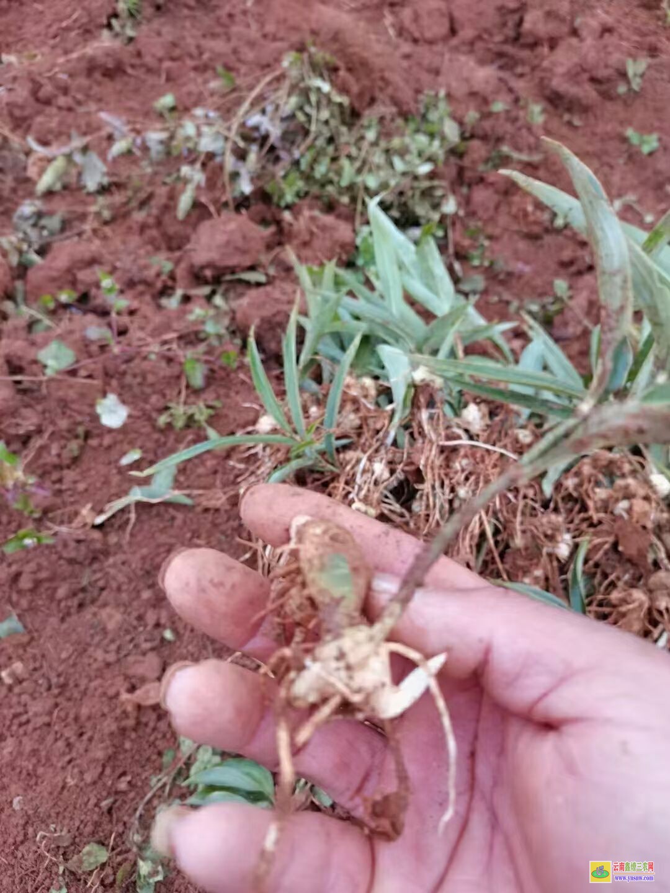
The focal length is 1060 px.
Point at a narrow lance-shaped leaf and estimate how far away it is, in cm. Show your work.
Pixel: (606, 265)
Edge pixels: (568, 149), (604, 390)
Span in pixels = √((604 - 568)² + (390 - 149)²) = 244 px
Physical span ≈ 6.4 cm
Depth = focal length × physical span / span in pixels = 1060 × 6.4 / 244 = 27.8 cm
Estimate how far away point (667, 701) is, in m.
0.270
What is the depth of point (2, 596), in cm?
38.9
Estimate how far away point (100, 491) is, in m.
0.412
